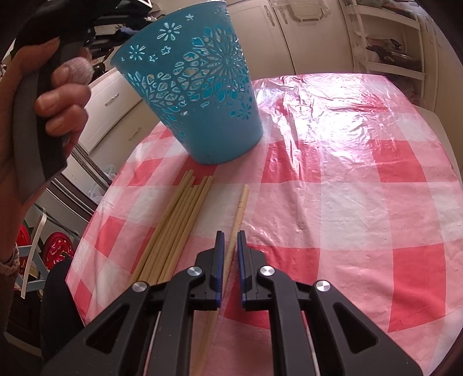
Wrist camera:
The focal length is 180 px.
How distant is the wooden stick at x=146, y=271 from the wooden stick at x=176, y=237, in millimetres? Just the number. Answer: 45
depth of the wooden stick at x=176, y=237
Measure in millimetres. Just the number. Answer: 152
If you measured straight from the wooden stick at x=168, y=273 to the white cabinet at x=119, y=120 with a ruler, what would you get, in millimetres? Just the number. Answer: 1288
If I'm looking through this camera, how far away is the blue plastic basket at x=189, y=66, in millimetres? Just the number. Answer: 107
